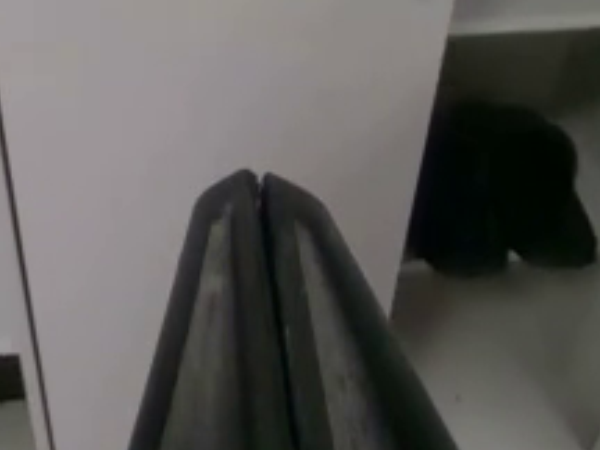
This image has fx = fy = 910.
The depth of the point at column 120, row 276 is 66.0 centimeters.
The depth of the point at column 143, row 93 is 55.2 centimeters.
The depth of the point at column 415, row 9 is 54.4 centimeters.
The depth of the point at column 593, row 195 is 82.5 centimeters.
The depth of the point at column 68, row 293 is 65.8 centimeters.
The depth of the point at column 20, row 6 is 49.0 centimeters.
